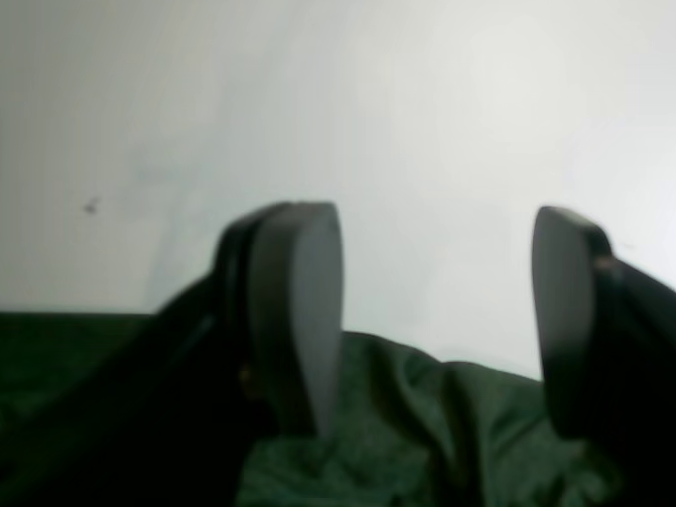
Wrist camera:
The surface at <643, 240> closer than 400 millimetres to the lens? Answer: Yes.
Farther one, the surface at <394, 37> or the surface at <285, 312>? Answer: The surface at <394, 37>.
Could you check if the surface at <224, 264> is closer to the camera than 50 millimetres? Answer: No.
If I drew a straight line from the surface at <380, 236> to the surface at <643, 240>, how long would it be? Measure in millimetres. Answer: 113 millimetres.
Give me the range from the camera to the surface at <661, 347>. Measure in millimetres. Answer: 67 millimetres.
